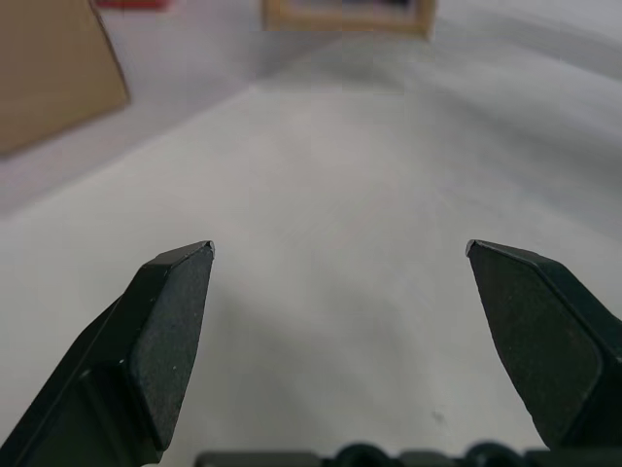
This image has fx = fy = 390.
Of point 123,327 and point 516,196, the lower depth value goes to point 123,327.
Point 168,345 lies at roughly 7.1 centimetres from the camera.
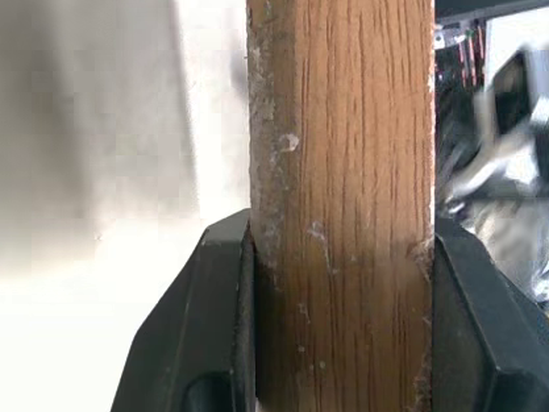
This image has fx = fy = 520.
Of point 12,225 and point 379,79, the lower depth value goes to point 379,79.
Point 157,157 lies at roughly 20.6 centimetres from the camera.
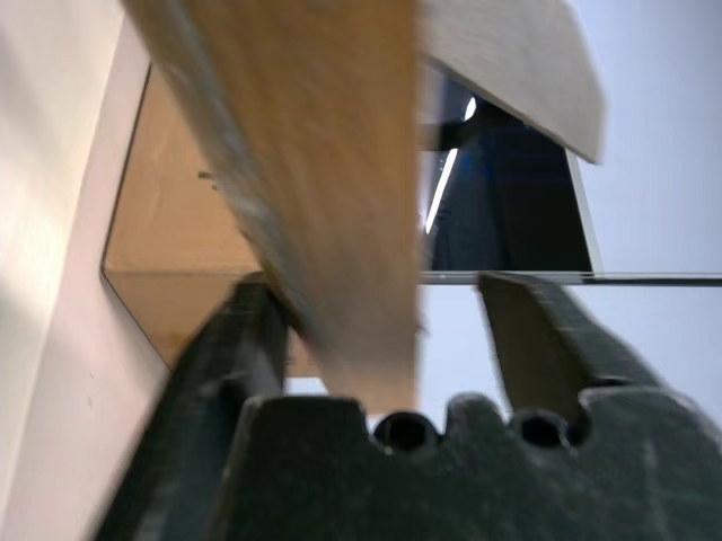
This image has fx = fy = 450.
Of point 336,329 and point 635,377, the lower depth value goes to point 635,377.
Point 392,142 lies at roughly 6.4 centimetres from the camera.
